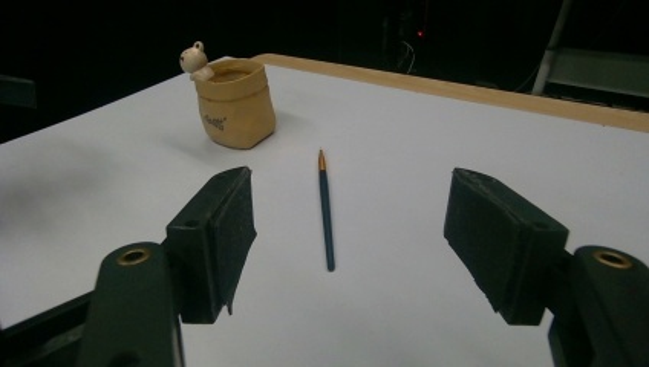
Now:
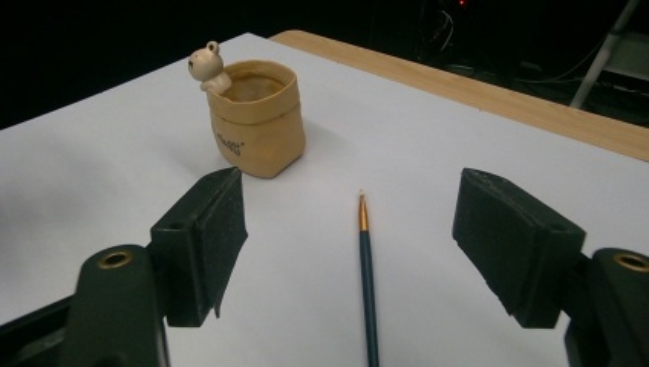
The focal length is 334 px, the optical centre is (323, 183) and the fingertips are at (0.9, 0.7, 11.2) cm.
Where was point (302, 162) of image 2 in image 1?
[274, 137]
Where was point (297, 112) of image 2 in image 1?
[267, 93]
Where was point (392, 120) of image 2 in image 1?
[347, 104]
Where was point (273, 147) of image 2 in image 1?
[249, 120]
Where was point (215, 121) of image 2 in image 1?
[201, 104]
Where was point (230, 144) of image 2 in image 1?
[215, 121]
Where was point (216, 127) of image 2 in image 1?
[203, 110]
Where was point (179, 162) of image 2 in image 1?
[173, 145]
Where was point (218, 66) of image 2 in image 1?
[203, 60]
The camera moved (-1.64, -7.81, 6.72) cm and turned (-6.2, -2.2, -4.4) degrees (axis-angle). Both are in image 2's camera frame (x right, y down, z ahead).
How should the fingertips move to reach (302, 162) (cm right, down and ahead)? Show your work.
Same point in image 1: (274, 137)
Lens distortion: small
Without the rotation = (274, 137) rotated by (6.2, 2.2, 4.4) degrees = (291, 97)
Shift in y = 97 − 162 = -65 px
Pixels from centre = 97 − 183 = -86 px
Depth = (focal length × move down − pixels from centre × move ahead) / shift = (334 × (-7.81) − (-86) × 6.72) / (-65) = (-2608.54 − (-577.92)) / (-65) = -2030.62 / (-65) = 31.2 cm
Right of the camera = (x − centre x) × depth / focal length = (302 − 323) × 31.2 / 334 = -2.0 cm
Down from the camera = (y − centre y) × depth / focal length = (162 − 183) × 31.2 / 334 = -2.0 cm
Offset = (right, down, depth) − fingertips = (-2.0, -2.0, 31.2) − (0.9, 0.7, 11.2) = (-2.9, -2.7, 20.0) cm
Between the fingers? no
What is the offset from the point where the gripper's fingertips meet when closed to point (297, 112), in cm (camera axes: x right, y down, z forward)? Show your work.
Same point in image 1: (267, 93)
Lens distortion: small
Without the rotation = (267, 93) rotated by (6.2, 2.2, 4.4) degrees = (287, 50)
Shift in y = 50 − 112 = -62 px
Pixels from centre = 50 − 183 = -133 px
Depth = (focal length × move down − pixels from centre × move ahead) / shift = (334 × (-7.81) − (-133) × 6.72) / (-62) = (-2608.54 − (-893.76)) / (-62) = -1714.78 / (-62) = 27.7 cm
Right of the camera = (x − centre x) × depth / focal length = (297 − 323) × 27.7 / 334 = -2.2 cm
Down from the camera = (y − centre y) × depth / focal length = (112 − 183) × 27.7 / 334 = -5.9 cm
Offset = (right, down, depth) − fingertips = (-2.2, -5.9, 27.7) − (0.9, 0.7, 11.2) = (-3.1, -6.6, 16.5) cm
Between the fingers? no
